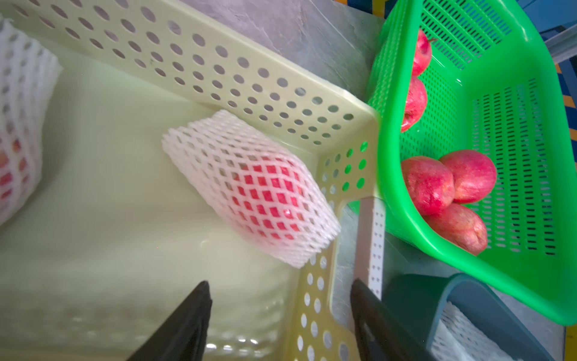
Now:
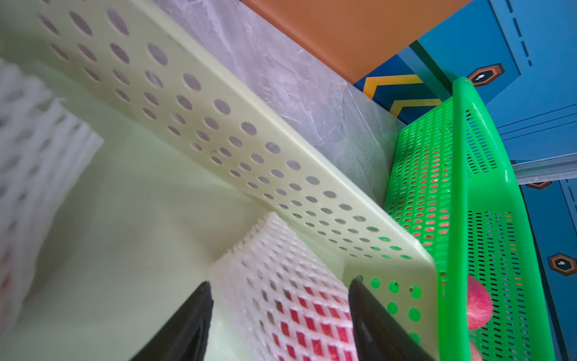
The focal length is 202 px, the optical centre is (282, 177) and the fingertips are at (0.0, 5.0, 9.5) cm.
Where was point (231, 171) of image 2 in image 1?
[176, 79]
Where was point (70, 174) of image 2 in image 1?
[45, 85]
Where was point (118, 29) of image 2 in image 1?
out of view
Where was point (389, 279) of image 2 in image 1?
[346, 148]
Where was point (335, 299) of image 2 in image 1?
[277, 160]
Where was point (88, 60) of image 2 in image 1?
[36, 7]
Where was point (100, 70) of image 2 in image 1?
[47, 13]
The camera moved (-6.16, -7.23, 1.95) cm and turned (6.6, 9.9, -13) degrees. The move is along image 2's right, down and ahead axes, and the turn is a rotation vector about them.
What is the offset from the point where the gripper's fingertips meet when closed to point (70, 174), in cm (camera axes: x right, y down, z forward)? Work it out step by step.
Match in image 1: (45, 85)
Lens distortion: small
Without the rotation = (45, 85) rotated by (-6.6, -9.9, 13) degrees = (-4, 30)
Disparity in y = 30 - 174 = -144 px
Pixels from centre = 30 - 177 = -147 px
Depth = (focal length · move down - pixels from centre · move ahead) / disparity = (202 · (-7.23) - (-147) · 1.95) / (-144) = (-1460.46 - (-286.65)) / (-144) = -1173.81 / (-144) = 8.2 cm
Right of the camera = (x - centre x) · depth / focal length = (70 - 282) · 8.2 / 202 = -8.6 cm
Down from the camera = (y - centre y) · depth / focal length = (174 - 177) · 8.2 / 202 = -0.1 cm
Offset = (right, down, depth) - fingertips = (-8.6, -0.1, 8.2) - (0.0, 5.0, 9.5) = (-8.6, -5.1, -1.3) cm
Between the fingers? no
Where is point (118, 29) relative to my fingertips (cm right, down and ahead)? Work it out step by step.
Match in image 1: out of view, so can't triangulate
Estimated depth ≈ 7.7 cm
Right of the camera ≈ -6.2 cm
Down from the camera ≈ -5.3 cm
Offset = (right, down, depth) - fingertips = (-6.2, -5.3, 7.7) - (0.0, 5.0, 9.5) = (-6.2, -10.3, -1.8) cm
Between the fingers? no
